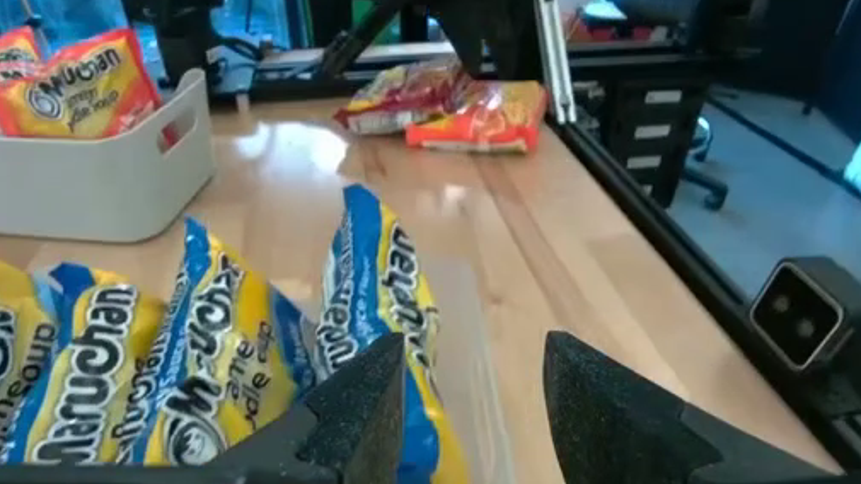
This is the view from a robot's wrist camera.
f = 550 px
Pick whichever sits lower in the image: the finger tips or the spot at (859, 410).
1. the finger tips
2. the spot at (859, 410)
2
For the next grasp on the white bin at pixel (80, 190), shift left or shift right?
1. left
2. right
1
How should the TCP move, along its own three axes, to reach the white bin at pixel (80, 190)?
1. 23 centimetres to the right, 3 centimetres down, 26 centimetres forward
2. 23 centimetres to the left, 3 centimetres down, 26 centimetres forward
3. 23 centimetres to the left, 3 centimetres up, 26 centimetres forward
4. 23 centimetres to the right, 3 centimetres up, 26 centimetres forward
2
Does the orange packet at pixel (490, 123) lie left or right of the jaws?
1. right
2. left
1
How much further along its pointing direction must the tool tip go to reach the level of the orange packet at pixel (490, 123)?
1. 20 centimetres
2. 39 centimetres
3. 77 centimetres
2
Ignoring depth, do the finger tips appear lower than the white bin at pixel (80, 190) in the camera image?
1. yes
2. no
1
